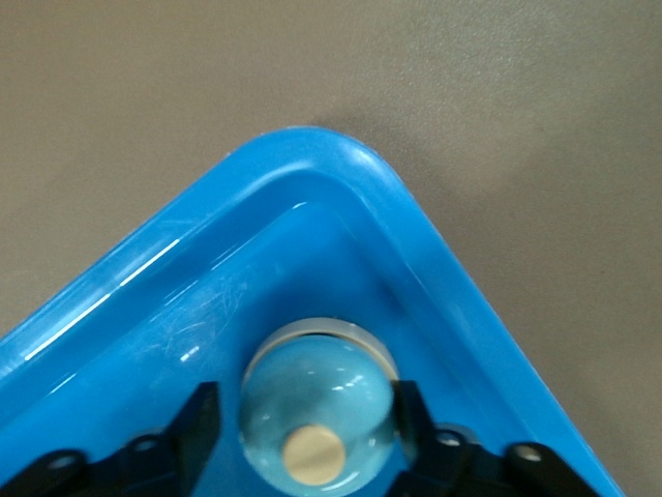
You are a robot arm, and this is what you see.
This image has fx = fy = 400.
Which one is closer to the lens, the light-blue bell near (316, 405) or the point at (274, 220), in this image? the light-blue bell near (316, 405)
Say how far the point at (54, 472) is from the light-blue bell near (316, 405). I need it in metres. 0.071 metres
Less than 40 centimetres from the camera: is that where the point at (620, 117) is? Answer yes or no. yes
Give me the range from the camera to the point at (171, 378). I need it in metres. 0.169 metres
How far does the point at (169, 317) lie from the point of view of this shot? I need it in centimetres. 16.4 centimetres
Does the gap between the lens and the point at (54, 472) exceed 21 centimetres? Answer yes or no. no
